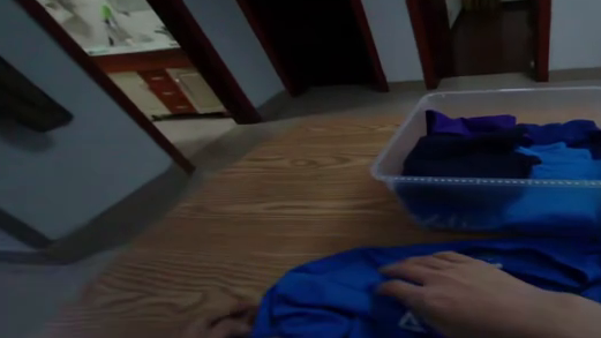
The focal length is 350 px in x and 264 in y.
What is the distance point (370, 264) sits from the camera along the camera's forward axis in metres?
0.423

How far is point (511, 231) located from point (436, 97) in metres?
0.316

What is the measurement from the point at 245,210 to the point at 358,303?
33.1 centimetres

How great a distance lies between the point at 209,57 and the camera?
9.373ft

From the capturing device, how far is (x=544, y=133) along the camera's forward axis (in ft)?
1.434

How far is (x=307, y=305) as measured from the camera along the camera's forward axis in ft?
1.310

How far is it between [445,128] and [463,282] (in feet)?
0.986

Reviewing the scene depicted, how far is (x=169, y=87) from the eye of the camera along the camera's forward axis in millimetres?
3577

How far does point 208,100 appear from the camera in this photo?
3.447 meters

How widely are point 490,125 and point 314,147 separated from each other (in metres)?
0.402

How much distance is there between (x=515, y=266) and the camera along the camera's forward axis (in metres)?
0.345

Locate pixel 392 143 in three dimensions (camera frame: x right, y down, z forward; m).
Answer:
(0.113, -0.043, 0.458)

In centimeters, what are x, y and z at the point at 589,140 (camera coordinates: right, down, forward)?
(39.3, -5.1, 39.9)

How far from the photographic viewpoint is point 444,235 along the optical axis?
16.84 inches

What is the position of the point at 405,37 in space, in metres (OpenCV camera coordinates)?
(0.693, -1.249, 2.412)

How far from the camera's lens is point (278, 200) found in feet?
2.141
